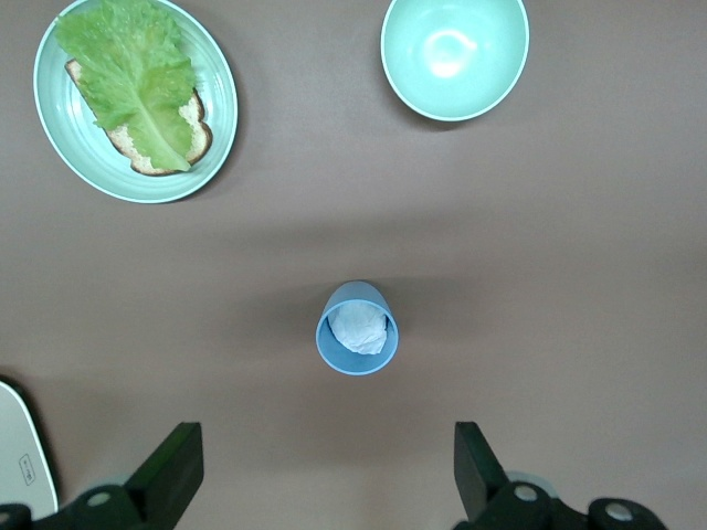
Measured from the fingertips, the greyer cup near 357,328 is 12 in away.
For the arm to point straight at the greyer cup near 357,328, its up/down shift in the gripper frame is 1 in down.
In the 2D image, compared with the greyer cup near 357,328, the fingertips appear lower.
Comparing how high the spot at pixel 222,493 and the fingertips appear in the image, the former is lower.
